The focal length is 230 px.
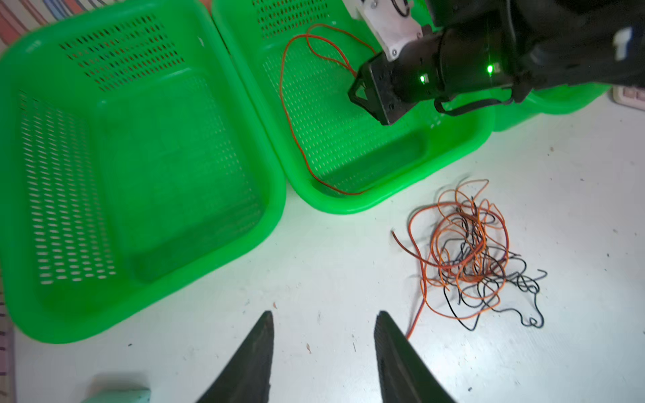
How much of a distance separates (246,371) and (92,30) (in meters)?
0.46

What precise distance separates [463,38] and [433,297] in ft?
0.89

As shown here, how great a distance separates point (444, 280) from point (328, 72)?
14.16 inches

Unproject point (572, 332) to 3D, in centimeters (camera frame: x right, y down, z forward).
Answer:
(31.8, 16.2, 28.8)

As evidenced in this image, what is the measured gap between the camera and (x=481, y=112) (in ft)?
0.89

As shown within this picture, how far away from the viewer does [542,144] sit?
1.208 feet

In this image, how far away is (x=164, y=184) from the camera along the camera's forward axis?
12.97 inches

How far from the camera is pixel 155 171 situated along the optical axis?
0.34m

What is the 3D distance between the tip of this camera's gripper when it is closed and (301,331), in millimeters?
219

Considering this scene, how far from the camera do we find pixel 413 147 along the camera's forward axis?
357 millimetres

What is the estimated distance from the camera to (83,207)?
0.938ft

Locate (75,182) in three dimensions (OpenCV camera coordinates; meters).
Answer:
(-0.322, -0.018, 0.291)

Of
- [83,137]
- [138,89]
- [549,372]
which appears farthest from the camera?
[138,89]

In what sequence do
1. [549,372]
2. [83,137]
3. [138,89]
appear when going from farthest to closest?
1. [138,89]
2. [83,137]
3. [549,372]

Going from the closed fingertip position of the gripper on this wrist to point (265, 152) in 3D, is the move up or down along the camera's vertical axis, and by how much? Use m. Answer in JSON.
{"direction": "up", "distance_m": 0.096}

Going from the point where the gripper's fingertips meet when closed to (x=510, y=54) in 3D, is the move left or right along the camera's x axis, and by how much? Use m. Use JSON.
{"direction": "right", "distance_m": 0.132}

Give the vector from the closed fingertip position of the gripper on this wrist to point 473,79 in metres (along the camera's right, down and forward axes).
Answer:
(0.125, -0.143, 0.094)

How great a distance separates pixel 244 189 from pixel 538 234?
16.88 inches

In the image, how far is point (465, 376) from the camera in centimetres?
27.2

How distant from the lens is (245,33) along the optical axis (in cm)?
36.1

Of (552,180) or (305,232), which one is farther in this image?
(552,180)

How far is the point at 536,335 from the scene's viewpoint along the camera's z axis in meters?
0.29

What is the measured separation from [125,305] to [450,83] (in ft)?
1.14

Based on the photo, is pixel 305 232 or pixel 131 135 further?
pixel 131 135

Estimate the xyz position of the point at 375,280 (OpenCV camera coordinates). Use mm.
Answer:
(69, 104, 303)

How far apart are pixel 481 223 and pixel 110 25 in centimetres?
58.0

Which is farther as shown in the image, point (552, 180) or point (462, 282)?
point (552, 180)
